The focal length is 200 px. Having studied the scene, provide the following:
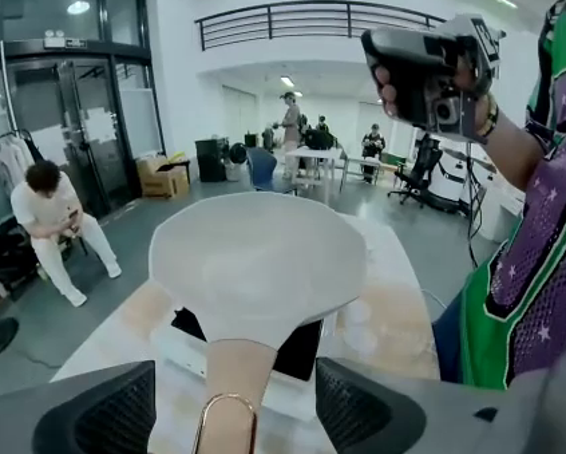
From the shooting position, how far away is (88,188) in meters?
2.293

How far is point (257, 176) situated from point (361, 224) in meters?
1.782

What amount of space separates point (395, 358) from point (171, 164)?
4117mm

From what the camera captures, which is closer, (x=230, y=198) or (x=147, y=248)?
(x=230, y=198)

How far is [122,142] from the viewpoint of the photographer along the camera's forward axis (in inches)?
111.82

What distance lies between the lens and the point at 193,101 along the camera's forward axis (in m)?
4.224

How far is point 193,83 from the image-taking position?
4.096m

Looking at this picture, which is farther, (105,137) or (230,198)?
(105,137)

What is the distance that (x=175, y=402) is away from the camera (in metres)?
0.209

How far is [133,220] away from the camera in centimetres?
253.3

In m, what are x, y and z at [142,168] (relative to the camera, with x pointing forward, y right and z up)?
(3.058, -2.428, 1.153)

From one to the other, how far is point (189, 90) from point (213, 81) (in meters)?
1.227

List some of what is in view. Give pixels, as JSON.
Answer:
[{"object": "pan", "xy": [258, 265]}]

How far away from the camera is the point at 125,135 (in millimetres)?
2829

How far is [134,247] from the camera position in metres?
1.913

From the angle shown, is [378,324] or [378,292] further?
[378,292]

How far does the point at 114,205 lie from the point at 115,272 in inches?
83.72

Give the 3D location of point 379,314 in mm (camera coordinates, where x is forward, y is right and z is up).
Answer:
(426, 226, -188)
